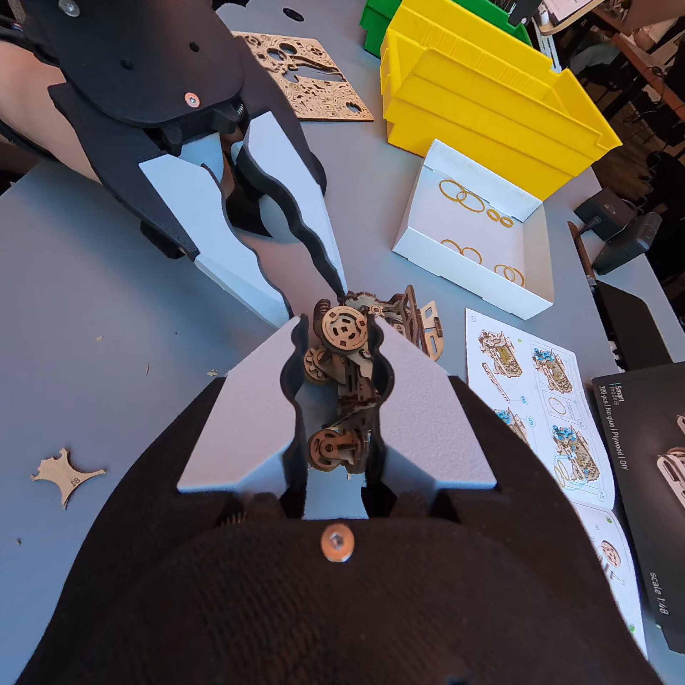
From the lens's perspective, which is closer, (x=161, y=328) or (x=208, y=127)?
(x=208, y=127)

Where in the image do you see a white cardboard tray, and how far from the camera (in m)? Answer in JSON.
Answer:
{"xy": [478, 237], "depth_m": 0.354}

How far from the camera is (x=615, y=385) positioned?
27.4 cm

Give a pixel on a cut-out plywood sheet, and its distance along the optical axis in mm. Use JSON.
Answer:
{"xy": [311, 77], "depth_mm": 387}

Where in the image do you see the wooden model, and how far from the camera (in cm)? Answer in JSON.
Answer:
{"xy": [346, 374], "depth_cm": 17.6}

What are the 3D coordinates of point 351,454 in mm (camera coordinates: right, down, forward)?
(5, 58, 148)

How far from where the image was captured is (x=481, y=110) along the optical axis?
0.338 metres

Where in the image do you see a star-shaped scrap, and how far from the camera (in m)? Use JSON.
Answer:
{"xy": [66, 478], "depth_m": 0.142}

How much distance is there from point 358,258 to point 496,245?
20.1 cm

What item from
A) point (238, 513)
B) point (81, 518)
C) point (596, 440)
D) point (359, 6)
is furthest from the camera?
point (359, 6)

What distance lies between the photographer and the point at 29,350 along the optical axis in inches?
6.36

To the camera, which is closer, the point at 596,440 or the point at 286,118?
the point at 286,118

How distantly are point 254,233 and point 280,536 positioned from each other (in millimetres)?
244

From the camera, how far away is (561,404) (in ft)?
0.900

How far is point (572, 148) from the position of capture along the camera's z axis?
369mm

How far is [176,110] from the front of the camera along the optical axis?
0.402ft

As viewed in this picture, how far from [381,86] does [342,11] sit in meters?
0.353

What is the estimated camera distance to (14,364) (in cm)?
15.7

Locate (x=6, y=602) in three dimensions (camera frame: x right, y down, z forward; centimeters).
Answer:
(-14.2, 11.0, 12.2)

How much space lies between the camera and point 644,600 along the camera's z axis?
0.715 feet

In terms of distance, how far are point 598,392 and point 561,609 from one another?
32.7 cm

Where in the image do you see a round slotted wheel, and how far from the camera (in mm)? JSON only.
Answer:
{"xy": [344, 331], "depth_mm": 157}

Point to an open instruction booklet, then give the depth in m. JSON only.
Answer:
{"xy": [537, 400], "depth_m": 0.267}
